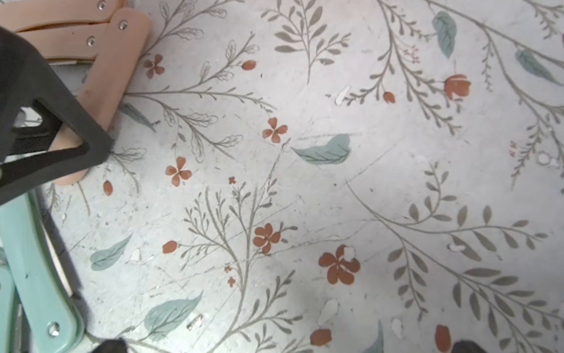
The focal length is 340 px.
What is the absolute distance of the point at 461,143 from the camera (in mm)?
151

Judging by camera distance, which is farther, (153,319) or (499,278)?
(153,319)

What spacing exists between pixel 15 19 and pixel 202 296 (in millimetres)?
209

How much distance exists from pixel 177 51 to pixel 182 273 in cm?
11.7

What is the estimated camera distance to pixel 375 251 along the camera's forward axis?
0.151 m

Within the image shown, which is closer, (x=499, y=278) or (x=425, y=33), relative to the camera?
(x=499, y=278)

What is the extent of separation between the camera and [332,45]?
17.6 cm

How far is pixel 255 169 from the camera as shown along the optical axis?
0.172 m

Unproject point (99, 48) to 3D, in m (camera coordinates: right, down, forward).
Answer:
(-0.108, -0.071, 0.201)

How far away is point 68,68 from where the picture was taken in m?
0.213

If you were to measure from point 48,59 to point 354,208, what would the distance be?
0.204 meters

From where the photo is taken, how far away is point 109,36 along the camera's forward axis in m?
0.201

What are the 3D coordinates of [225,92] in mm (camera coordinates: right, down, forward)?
(-31, -43, 185)

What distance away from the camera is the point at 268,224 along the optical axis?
0.540 feet

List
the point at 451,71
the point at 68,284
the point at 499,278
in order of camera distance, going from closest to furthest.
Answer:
the point at 499,278 → the point at 451,71 → the point at 68,284

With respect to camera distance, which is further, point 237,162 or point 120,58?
point 120,58

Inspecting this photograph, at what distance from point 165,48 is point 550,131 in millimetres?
200

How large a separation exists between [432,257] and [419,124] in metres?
0.057

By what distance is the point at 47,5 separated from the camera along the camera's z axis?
0.217m

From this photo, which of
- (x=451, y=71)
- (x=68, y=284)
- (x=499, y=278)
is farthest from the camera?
(x=68, y=284)

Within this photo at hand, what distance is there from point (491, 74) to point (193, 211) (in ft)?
0.514

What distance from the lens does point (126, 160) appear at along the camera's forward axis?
190 mm

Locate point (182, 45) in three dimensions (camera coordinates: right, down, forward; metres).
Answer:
(-0.058, -0.071, 0.197)
